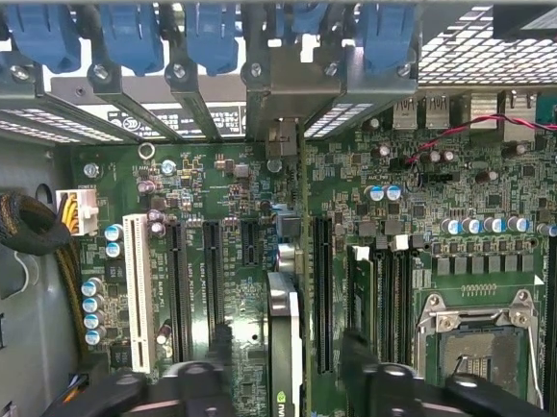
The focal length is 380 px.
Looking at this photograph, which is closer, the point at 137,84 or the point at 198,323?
the point at 137,84

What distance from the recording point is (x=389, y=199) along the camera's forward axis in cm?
21.2

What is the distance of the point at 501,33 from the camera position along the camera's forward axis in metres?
0.090

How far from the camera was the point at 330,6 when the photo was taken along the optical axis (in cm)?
9.5

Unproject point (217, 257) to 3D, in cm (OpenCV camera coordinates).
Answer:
(-3.4, 2.7, 21.2)

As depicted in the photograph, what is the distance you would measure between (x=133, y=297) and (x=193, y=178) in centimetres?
7.2

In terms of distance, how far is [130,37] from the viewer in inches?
3.39

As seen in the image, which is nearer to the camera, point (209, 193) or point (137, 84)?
point (137, 84)

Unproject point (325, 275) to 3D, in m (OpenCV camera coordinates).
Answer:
(0.027, 0.038, 0.216)

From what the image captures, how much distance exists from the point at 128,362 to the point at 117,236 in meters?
0.072

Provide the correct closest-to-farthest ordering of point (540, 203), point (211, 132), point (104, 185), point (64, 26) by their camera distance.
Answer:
point (64, 26), point (211, 132), point (104, 185), point (540, 203)

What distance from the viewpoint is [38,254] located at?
15.2 centimetres

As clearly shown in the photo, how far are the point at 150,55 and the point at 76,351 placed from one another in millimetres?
185

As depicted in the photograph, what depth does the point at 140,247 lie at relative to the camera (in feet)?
0.645

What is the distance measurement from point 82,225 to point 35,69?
104 millimetres

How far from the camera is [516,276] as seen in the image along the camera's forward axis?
22.8 cm

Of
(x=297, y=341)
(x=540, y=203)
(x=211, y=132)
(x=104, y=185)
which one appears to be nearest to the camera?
(x=297, y=341)

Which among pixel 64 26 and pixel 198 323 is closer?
pixel 64 26

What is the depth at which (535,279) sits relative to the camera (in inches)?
9.05

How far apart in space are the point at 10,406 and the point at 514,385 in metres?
0.271

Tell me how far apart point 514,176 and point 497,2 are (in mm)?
188

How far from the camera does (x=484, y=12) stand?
0.104 meters

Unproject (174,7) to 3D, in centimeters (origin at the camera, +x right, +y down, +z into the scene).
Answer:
(-2.5, -4.8, 9.1)
